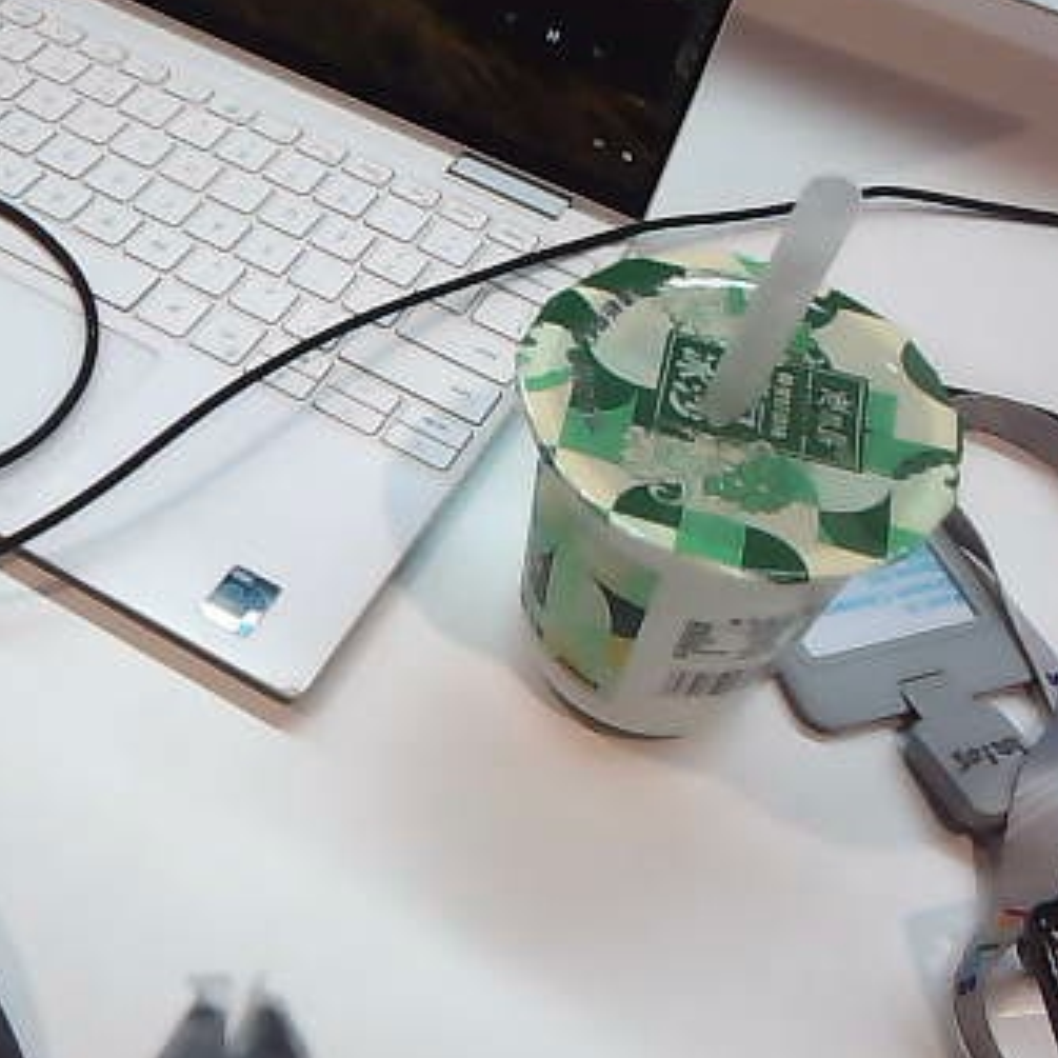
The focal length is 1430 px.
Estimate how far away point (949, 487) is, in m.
0.287
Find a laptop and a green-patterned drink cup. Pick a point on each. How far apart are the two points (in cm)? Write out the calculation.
Laptop: pixel (323, 7), depth ≈ 48.8 cm
Green-patterned drink cup: pixel (696, 541), depth ≈ 27.4 cm
Difference in the image plane ≈ 18.5 cm
Depth difference = 48.8 - 27.4 = 21.4 cm
Distance = √(difference in the image plane² + depth difference²) = √(18.5² + 21.4²) = 28.3 cm
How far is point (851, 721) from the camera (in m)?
0.355
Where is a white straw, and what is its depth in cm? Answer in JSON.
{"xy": [829, 203], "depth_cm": 24.5}
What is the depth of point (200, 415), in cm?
37.5
